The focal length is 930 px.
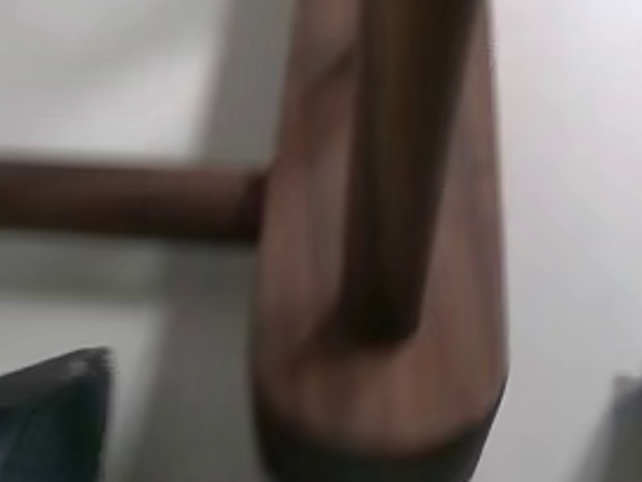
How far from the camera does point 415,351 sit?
89 millimetres

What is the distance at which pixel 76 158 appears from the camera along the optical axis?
4.39 inches

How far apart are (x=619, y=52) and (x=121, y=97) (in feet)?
0.232

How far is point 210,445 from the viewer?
0.098 metres

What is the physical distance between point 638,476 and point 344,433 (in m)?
0.036

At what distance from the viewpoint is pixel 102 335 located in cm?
10.6

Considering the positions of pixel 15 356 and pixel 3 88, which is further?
pixel 3 88

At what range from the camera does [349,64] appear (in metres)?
0.112

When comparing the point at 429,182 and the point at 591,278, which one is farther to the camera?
the point at 591,278

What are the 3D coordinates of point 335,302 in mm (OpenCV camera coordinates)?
(1, 6, 93)

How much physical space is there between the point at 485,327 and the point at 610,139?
0.149 ft

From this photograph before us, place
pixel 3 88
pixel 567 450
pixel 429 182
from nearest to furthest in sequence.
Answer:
pixel 429 182 < pixel 567 450 < pixel 3 88

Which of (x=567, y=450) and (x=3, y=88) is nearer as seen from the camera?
(x=567, y=450)

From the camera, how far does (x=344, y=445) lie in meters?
0.083

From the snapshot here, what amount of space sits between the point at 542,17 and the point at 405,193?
74mm

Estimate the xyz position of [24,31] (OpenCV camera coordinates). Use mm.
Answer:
(-44, -31, 139)

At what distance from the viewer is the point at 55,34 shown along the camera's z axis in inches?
5.44

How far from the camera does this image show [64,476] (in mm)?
86

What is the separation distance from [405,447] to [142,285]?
0.042 metres

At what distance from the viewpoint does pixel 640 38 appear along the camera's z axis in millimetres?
137

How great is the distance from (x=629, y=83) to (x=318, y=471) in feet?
0.249

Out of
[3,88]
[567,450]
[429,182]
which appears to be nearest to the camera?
[429,182]

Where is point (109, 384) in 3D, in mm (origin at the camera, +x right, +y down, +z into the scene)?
(-23, 16, 100)
